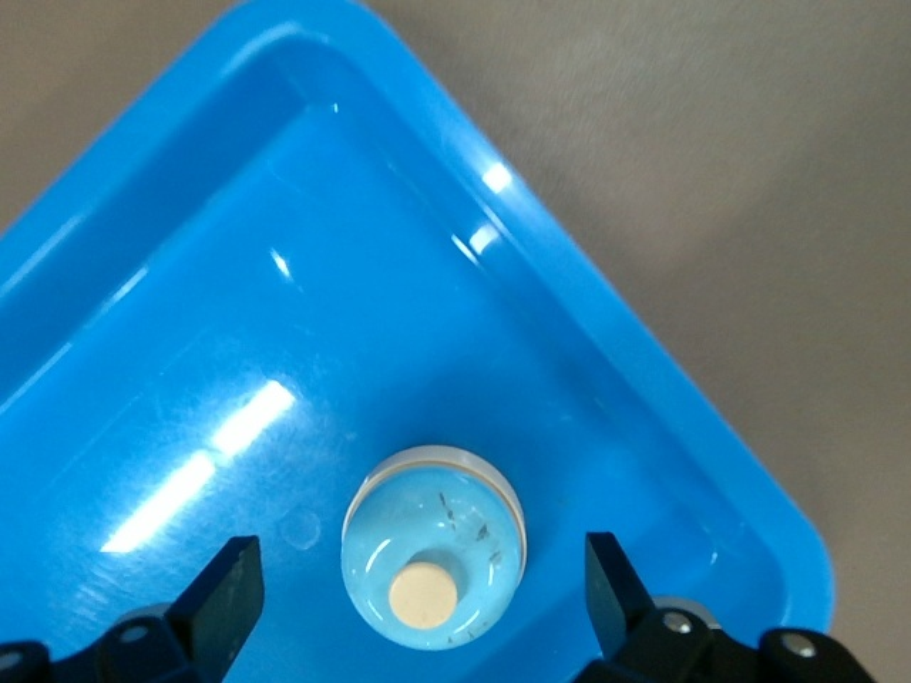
- Would you mind estimating how wide the blue bell at [432, 554] is in inches?
- My estimate is 2.4 inches.
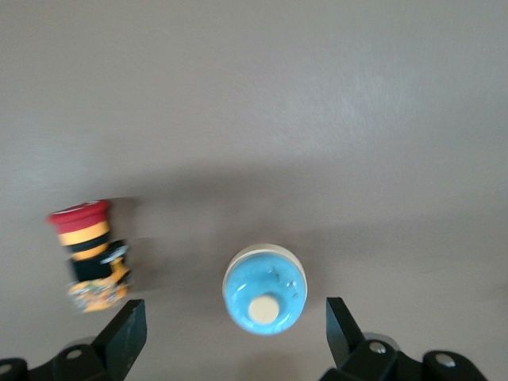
- Would you mind estimating how wide the bell at [265, 287] is in inches?
- My estimate is 2.4 inches.
